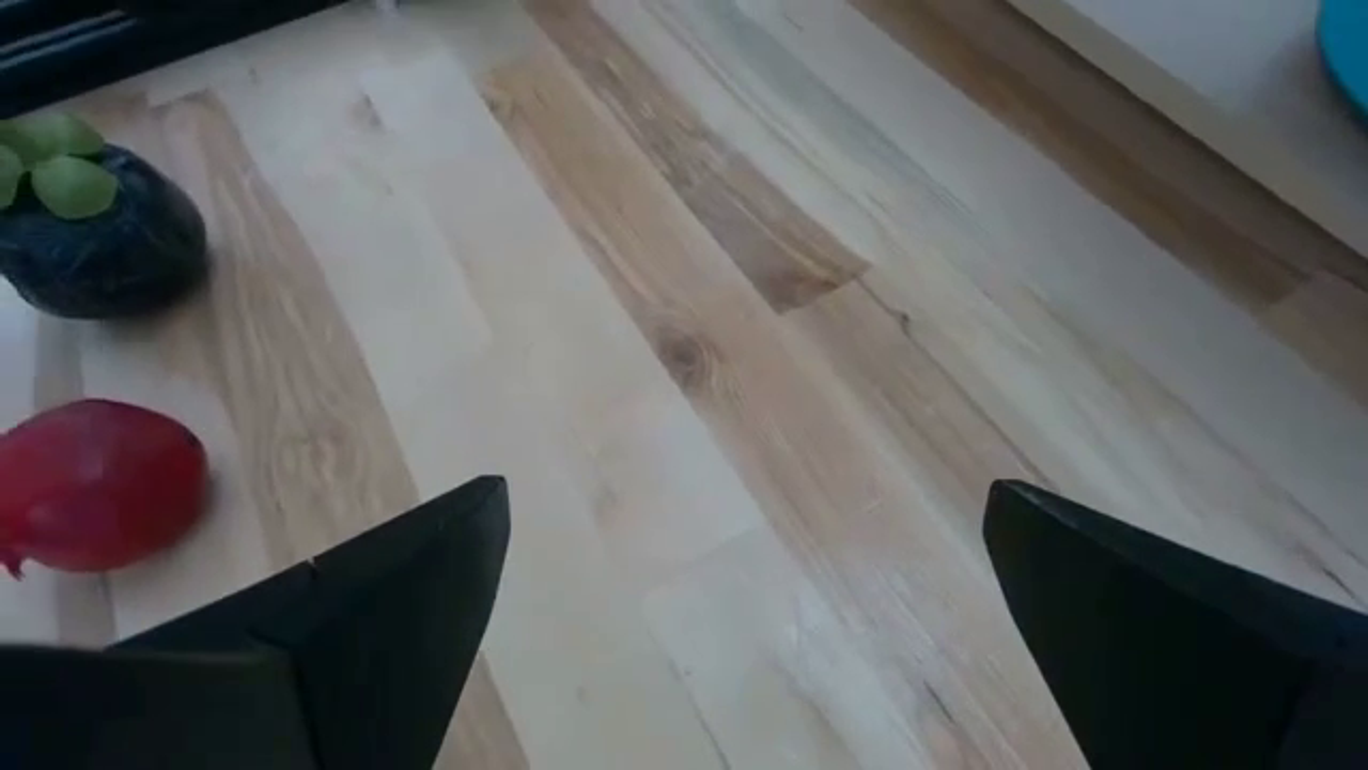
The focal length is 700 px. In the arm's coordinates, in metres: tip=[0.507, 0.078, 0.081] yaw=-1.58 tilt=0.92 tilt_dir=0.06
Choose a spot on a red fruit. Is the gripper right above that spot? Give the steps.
Red fruit: pixel (101, 460)
Going straight down, the gripper lands at: (755, 638)
Offset right in the picture ~ -0.173 m
Offset up in the picture ~ 0.039 m
Picture right, in the arm's axes = (cos(yaw), sin(yaw)) = (cos(-1.58), sin(-1.58)) = (-0.009, -1.000)
Picture up, in the arm's axes = (-sin(yaw), cos(yaw)) = (1.000, -0.009)
Move = offset right * picture right + offset up * picture up = -0.173 * (-0.009, -1.000) + 0.039 * (1.000, -0.009) = (0.041, 0.173) m
New position = tip + move = (0.507, 0.078) + (0.041, 0.173) = (0.548, 0.251) m
Length of the move = sqrt(0.041**2 + 0.173**2) = 0.178 m
Lined up (within 0.02 m)? 0.178 >= 0.02, so no
